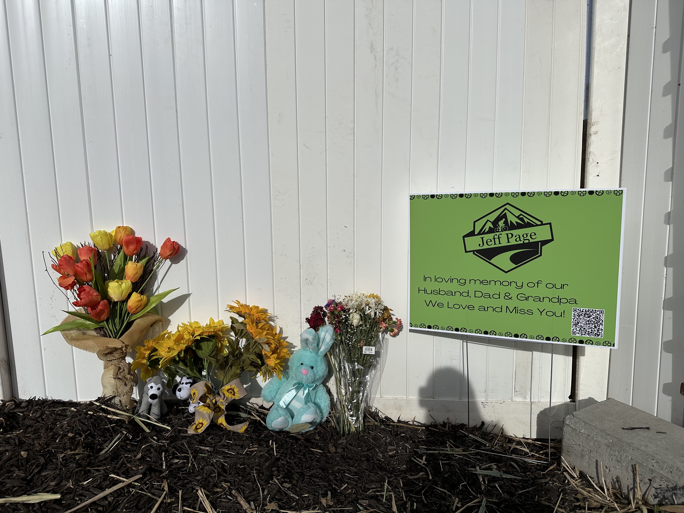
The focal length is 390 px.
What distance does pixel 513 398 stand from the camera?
241 cm

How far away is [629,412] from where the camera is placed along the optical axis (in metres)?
1.91

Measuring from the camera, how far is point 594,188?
212 cm

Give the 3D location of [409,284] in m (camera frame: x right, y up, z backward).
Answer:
(0.39, -0.16, -2.26)

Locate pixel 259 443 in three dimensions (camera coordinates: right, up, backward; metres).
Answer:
(-0.46, -1.03, -2.17)

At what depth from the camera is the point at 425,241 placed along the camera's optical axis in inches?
86.8

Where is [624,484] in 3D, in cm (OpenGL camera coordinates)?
(122, -99, -170)

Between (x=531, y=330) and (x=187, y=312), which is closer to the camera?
(x=531, y=330)

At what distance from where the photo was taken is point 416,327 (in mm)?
2264

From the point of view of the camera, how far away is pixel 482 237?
2.10 m

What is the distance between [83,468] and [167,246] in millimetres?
1159

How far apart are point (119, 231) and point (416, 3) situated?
82.8 inches

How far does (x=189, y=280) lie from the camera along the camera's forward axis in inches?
94.9

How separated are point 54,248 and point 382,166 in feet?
6.69

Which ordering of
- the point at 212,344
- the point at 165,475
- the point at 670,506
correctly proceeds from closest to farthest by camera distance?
the point at 670,506, the point at 165,475, the point at 212,344

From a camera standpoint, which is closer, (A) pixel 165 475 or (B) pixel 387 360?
(A) pixel 165 475

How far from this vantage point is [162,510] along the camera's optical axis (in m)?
1.71

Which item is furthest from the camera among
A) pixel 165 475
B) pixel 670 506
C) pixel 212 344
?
pixel 212 344

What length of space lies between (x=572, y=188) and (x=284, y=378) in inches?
78.2

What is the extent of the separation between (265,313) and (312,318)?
303 mm

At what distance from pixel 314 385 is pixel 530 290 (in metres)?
1.31

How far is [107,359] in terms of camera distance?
2260mm
